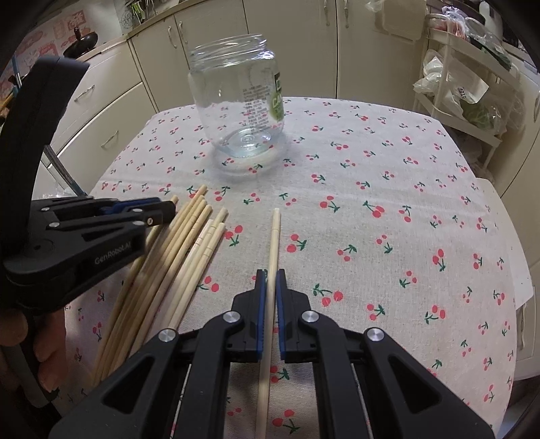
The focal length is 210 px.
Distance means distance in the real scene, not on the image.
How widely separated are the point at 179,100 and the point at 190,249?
4.130 feet

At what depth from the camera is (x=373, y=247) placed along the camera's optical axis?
0.435 ft

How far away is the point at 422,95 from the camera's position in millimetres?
477

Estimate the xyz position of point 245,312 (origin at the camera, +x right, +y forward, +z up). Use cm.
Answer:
(-1.1, 8.5, -3.8)

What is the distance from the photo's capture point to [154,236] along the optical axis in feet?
0.503

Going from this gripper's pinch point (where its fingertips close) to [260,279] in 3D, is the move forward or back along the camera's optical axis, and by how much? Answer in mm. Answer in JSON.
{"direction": "back", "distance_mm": 18}

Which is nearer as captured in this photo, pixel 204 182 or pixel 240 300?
pixel 240 300

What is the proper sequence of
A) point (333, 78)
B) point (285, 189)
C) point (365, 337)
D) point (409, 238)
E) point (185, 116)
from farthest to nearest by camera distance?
point (333, 78)
point (185, 116)
point (285, 189)
point (409, 238)
point (365, 337)

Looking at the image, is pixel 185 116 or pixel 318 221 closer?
pixel 318 221

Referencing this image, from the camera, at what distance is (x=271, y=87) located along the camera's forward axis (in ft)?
0.480

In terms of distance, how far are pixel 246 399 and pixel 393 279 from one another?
119 millimetres

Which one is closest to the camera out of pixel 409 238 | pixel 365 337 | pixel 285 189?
pixel 365 337

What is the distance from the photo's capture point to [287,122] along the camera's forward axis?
0.235 meters

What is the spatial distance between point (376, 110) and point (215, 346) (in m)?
0.317

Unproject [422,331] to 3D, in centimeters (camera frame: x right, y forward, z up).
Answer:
(9.6, 9.3, -6.6)

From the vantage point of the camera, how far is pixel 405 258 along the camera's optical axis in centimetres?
12.3

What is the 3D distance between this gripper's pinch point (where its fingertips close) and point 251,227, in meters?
0.047

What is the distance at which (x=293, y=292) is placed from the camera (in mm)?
99

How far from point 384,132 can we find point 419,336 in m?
0.219

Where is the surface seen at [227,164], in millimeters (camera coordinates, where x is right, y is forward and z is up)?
(-44, 201, 63)

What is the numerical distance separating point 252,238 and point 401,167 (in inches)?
6.26

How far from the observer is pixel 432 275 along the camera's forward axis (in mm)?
112

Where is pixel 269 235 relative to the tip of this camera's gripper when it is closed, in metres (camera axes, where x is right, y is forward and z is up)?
(-0.003, 0.020, 0.030)

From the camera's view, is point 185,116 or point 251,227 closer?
point 251,227

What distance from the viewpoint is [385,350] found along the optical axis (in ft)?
0.181

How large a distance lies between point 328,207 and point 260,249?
61 millimetres

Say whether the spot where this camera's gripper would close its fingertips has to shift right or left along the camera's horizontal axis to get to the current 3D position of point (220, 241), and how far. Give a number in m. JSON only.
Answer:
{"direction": "left", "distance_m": 0.039}
